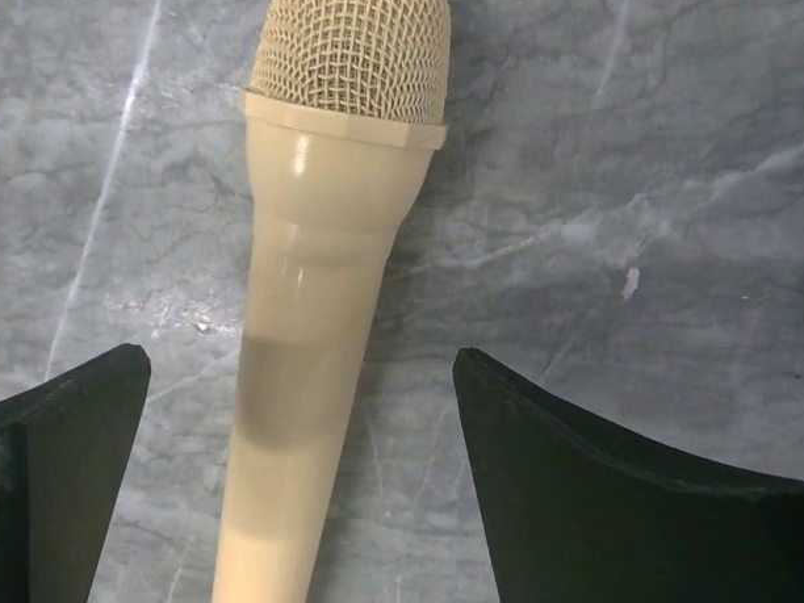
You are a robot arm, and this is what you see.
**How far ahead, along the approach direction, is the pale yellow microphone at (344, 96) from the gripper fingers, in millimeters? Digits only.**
22

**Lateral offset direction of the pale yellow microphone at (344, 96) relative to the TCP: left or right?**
right

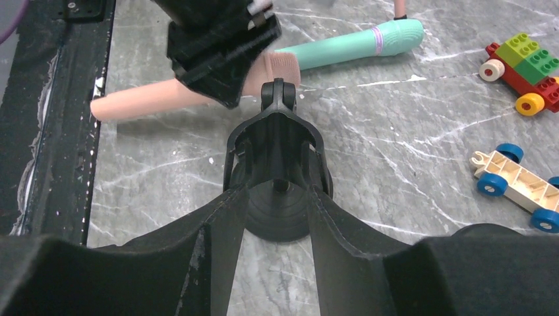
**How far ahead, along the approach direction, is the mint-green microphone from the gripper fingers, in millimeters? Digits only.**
279

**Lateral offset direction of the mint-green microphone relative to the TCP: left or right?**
right

